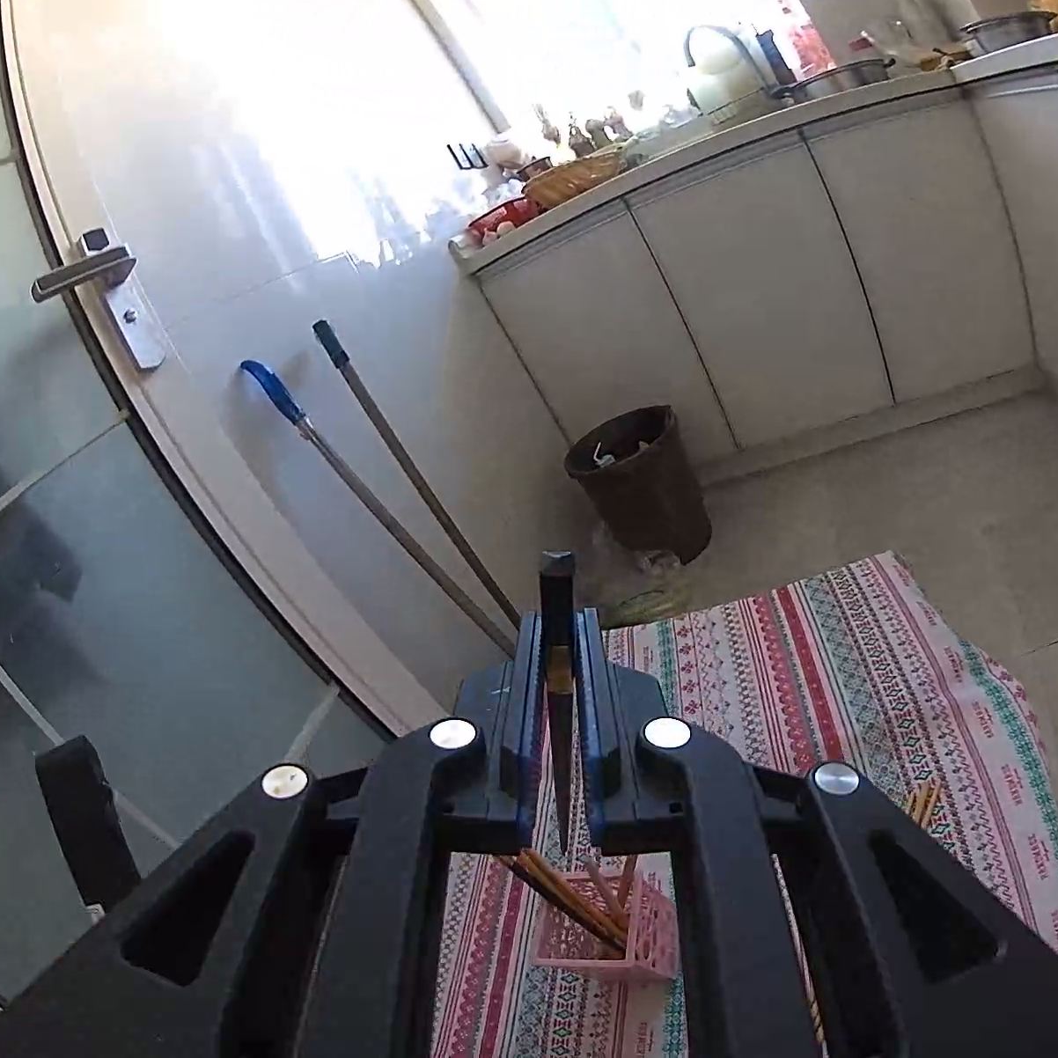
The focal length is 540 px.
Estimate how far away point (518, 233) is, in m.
1.092
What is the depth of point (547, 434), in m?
1.299
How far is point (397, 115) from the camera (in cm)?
108.2
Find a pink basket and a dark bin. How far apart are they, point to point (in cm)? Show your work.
Pink basket: pixel (562, 944), depth ≈ 28.6 cm
Dark bin: pixel (646, 495), depth ≈ 106.6 cm
Gap across the image ≈ 35.9 cm
Depth gap = 106.6 − 28.6 = 78.0 cm
Total distance = √(gap across the image² + depth gap²) = √(35.9² + 78.0²) = 85.9 cm
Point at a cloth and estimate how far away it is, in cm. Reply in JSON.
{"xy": [841, 662], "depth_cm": 45.9}
